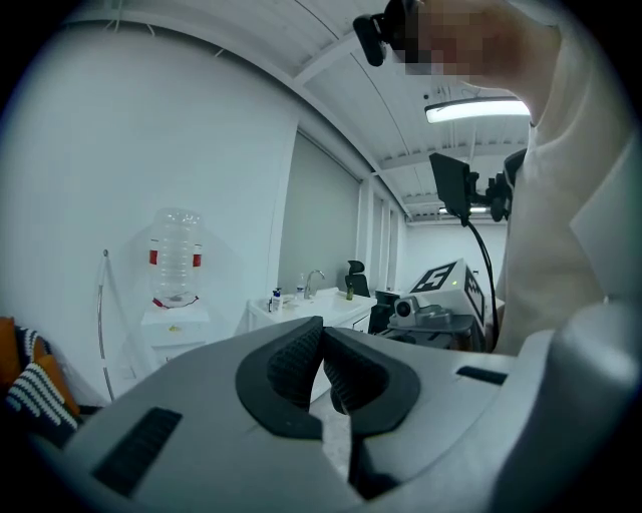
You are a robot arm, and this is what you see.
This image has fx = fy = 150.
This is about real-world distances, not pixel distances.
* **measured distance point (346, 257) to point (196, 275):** 190 cm
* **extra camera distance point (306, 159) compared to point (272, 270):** 40 cm
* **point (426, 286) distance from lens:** 17 cm
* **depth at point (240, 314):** 94 cm
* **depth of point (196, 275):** 60 cm
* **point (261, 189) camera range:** 103 cm
